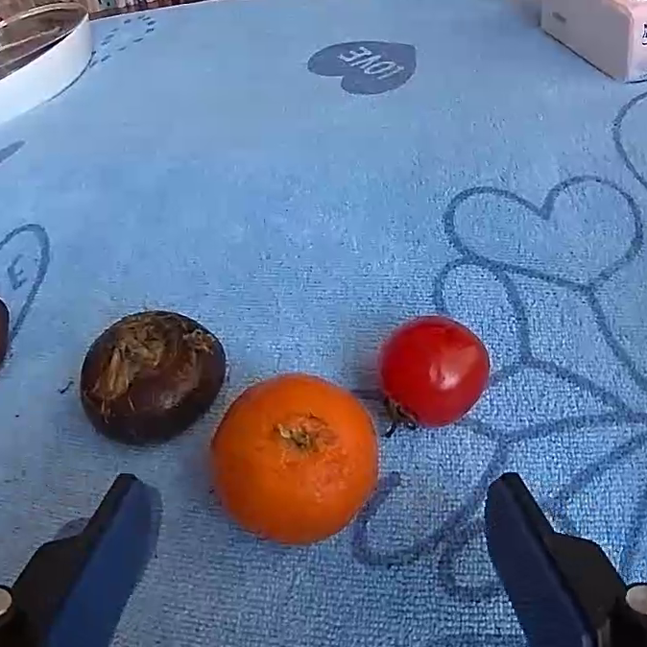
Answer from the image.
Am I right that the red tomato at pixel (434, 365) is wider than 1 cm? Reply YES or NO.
YES
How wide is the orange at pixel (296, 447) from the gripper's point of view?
In reality, the orange at pixel (296, 447) is 3.6 cm wide.
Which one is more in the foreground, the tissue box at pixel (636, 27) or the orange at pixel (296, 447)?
From the camera's viewpoint, the closer of the tissue box at pixel (636, 27) and the orange at pixel (296, 447) is the orange.
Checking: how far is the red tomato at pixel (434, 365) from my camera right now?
The distance between the lens and the red tomato at pixel (434, 365) is 14.1 cm.
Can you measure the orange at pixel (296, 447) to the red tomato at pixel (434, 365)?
The distance of the orange at pixel (296, 447) from the red tomato at pixel (434, 365) is about 4.2 cm.
